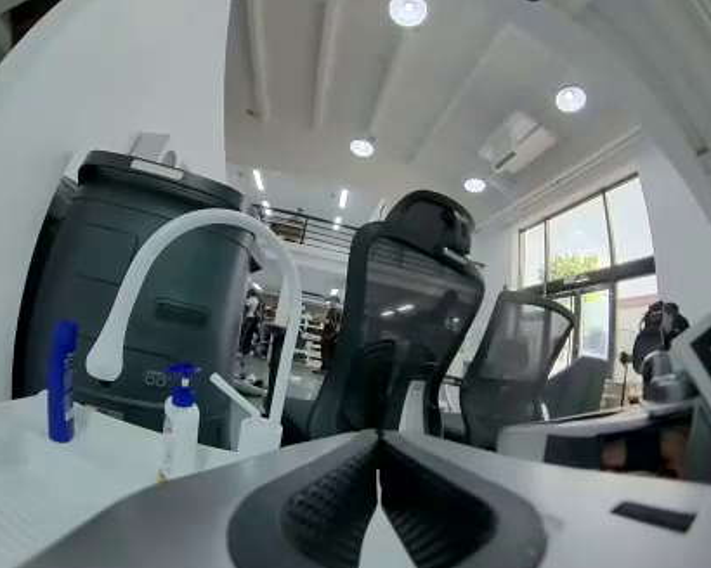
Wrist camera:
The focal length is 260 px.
Question: What distance is point (151, 154) from the camera at in meters? No need to be exact. Answer in a sentence.
Answer: Its depth is about 1.6 meters.

Question: What distance is point (297, 331) from the camera at in meters? No need to be exact. Answer in a sentence.
Answer: Its depth is about 0.3 meters.

Question: What distance is point (340, 390) from the camera at in meters? No need to be exact. Answer in a sentence.
Answer: Its depth is about 0.6 meters.

Question: What distance is point (430, 115) from the camera at in meters? No need to be exact. Answer in a sentence.
Answer: Its depth is about 4.7 meters.

Question: What distance is point (337, 239) from the camera at in meters? No need to be exact. Answer in a sentence.
Answer: Its depth is about 6.6 meters.

